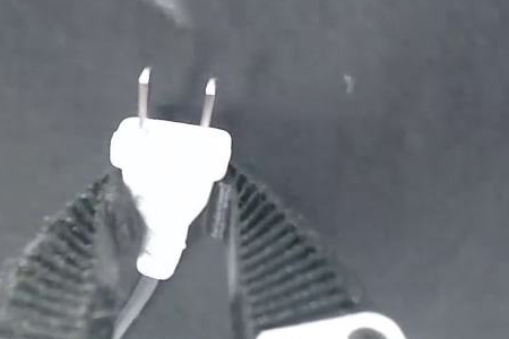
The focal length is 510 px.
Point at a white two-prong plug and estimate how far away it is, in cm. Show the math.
Position in the image: (171, 155)
Edge pixels: (111, 147), (211, 191)
Apparent size = sqrt((211 - 111)^2 + (191 - 147)^2) = 109 px
Real size: about 2.3 cm
Depth = focal length * real size / apparent size = 510 * 2.3 / 109 = 10.8 cm
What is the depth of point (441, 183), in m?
0.135
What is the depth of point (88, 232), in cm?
9.8
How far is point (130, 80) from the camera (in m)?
0.119
